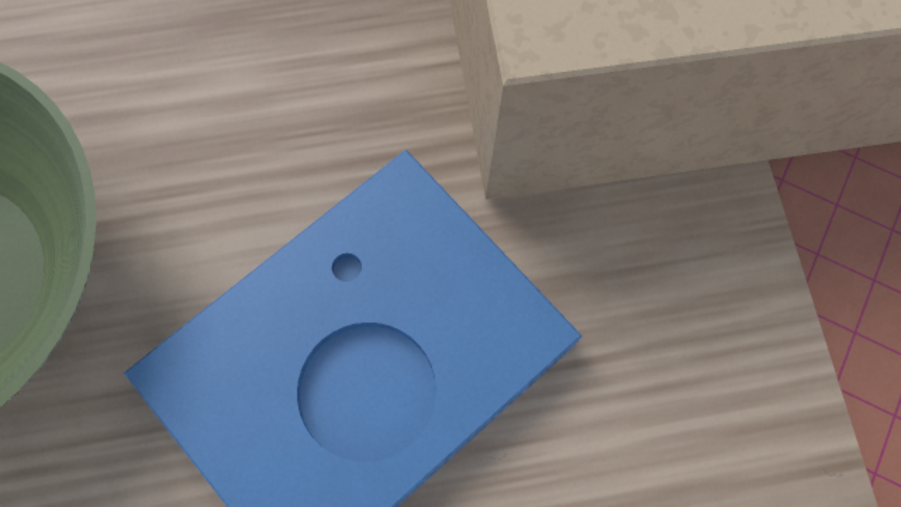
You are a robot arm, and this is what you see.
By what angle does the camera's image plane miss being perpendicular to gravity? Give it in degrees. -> 18°
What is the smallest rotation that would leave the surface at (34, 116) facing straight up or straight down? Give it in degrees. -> 61°
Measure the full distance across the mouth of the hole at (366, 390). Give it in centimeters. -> 3 cm
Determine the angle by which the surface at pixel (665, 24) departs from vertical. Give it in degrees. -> 90°
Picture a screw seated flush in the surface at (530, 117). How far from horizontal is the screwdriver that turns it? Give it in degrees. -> 0°
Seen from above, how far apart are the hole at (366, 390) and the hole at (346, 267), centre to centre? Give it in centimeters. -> 3 cm
